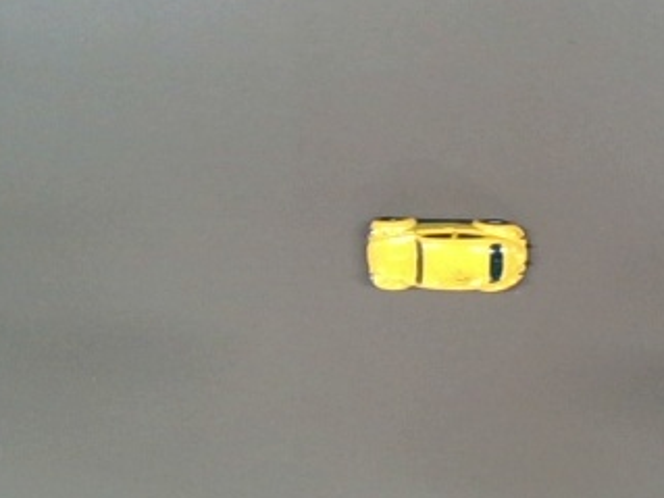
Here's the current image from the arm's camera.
Operator: Judging from the image, how far is the spot at x=315, y=65 from the spot at x=42, y=7?
a: 18.3 cm
b: 9.0 cm
Robot: a: 18.3 cm
Operator: How long would a straight line from the spot at x=475, y=111 to the spot at x=23, y=167 be?
a: 61.6 cm
b: 240.4 cm
c: 121.7 cm
d: 31.1 cm
Robot: d: 31.1 cm
Operator: distance from the spot at x=598, y=432 to the spot at x=188, y=38?
a: 67.8 cm
b: 38.7 cm
Robot: b: 38.7 cm
Operator: What is the depth value of the spot at x=475, y=111?
a: 51.7 cm
b: 27.5 cm
Robot: a: 51.7 cm
Operator: Tell me the distance from the camera to the spot at x=188, y=38.
a: 35.3 cm
b: 54.2 cm
Robot: b: 54.2 cm
Operator: From this vantage point, how far off is the spot at x=42, y=7?
a: 27.0 cm
b: 55.6 cm
Robot: b: 55.6 cm
